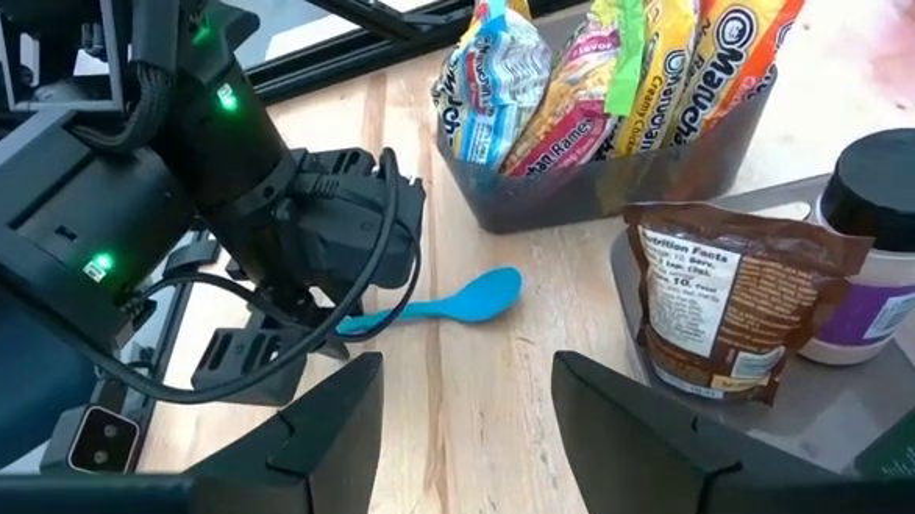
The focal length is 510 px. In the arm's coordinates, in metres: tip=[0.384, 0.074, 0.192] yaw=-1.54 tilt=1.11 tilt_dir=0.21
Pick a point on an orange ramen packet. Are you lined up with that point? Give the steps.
Orange ramen packet: at (728, 63)
Spot straight below the gripper: below the image
Gap right in the image ~ 0.139 m
Gap up in the image ~ 0.213 m
Image right, in the arm's axes = (cos(yaw), sin(yaw)) = (cos(-1.54), sin(-1.54)) = (0.031, -1.000)
Image up, in the arm's axes = (-sin(yaw), cos(yaw)) = (1.000, 0.031)
Move = gap right * image right + gap up * image up = 0.139 * (0.031, -1.000) + 0.213 * (1.000, 0.031) = (0.217, -0.132) m
Goal = tip + move = (0.384, 0.074) + (0.217, -0.132) = (0.601, -0.058) m
Distance to move = sqrt(0.217**2 + (-0.132)**2) = 0.254 m
Lined up (within 0.02 m)? 0.254 >= 0.02, so no
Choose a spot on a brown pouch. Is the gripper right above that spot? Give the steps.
Brown pouch: at (712, 305)
Spot straight below the gripper: below the image
Gap right in the image ~ 0.081 m
Gap up in the image ~ 0.074 m
Image right, in the arm's axes = (cos(yaw), sin(yaw)) = (cos(-1.54), sin(-1.54)) = (0.031, -1.000)
Image up, in the arm's axes = (-sin(yaw), cos(yaw)) = (1.000, 0.031)
Move = gap right * image right + gap up * image up = 0.081 * (0.031, -1.000) + 0.074 * (1.000, 0.031) = (0.077, -0.079) m
Goal = tip + move = (0.384, 0.074) + (0.077, -0.079) = (0.461, -0.005) m
Distance to move = sqrt(0.077**2 + (-0.079)**2) = 0.110 m
Lined up (within 0.02 m)? 0.110 >= 0.02, so no
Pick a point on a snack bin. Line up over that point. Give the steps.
Snack bin: at (601, 172)
Spot straight below the gripper: below the image
Gap right in the image ~ 0.065 m
Gap up in the image ~ 0.208 m
Image right, in the arm's axes = (cos(yaw), sin(yaw)) = (cos(-1.54), sin(-1.54)) = (0.031, -1.000)
Image up, in the arm's axes = (-sin(yaw), cos(yaw)) = (1.000, 0.031)
Move = gap right * image right + gap up * image up = 0.065 * (0.031, -1.000) + 0.208 * (1.000, 0.031) = (0.210, -0.059) m
Goal = tip + move = (0.384, 0.074) + (0.210, -0.059) = (0.594, 0.015) m
Distance to move = sqrt(0.210**2 + (-0.059)**2) = 0.218 m
Lined up before moving (within 0.02 m)? 0.218 >= 0.02, so no
